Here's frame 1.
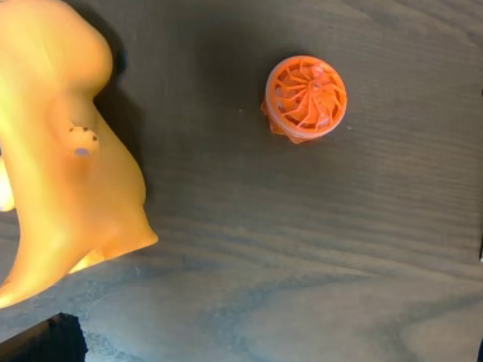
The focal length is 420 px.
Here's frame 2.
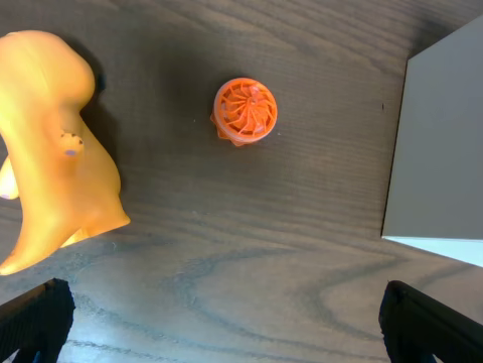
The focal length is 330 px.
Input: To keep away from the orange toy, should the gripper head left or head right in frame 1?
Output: Right
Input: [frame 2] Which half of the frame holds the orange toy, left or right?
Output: Left
